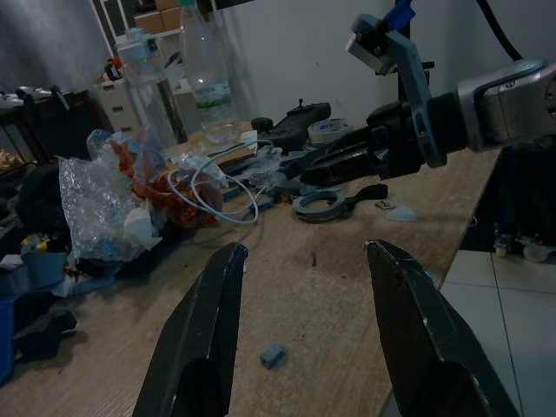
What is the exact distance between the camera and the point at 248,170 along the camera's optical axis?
1.748ft

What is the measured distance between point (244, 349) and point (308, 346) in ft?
0.172

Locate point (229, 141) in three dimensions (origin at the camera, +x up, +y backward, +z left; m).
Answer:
(0.139, -0.735, 0.108)

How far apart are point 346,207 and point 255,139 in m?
0.275

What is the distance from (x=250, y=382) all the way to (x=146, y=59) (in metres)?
0.559

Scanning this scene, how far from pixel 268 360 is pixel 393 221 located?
22.1cm

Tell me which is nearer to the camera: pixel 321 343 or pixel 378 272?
pixel 378 272

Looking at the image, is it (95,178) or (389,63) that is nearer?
(389,63)

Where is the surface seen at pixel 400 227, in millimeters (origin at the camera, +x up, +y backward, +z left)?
(-21, -389, -131)

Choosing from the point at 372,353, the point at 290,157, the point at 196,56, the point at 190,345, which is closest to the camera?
the point at 190,345

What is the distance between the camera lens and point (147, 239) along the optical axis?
0.359 m

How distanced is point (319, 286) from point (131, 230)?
0.633ft

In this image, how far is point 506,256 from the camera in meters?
1.307

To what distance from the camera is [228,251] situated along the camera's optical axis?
0.099m

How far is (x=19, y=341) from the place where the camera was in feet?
0.994

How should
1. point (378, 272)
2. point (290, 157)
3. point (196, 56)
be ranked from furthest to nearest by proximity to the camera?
point (196, 56)
point (290, 157)
point (378, 272)

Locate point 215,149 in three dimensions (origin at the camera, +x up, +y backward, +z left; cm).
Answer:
(11.6, -70.8, 13.4)

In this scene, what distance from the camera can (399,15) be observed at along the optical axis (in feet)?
0.862

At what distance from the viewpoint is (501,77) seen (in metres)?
0.258

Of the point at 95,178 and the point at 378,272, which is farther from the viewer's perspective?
the point at 95,178

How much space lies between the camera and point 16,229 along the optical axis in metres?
0.413

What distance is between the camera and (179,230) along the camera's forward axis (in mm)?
442
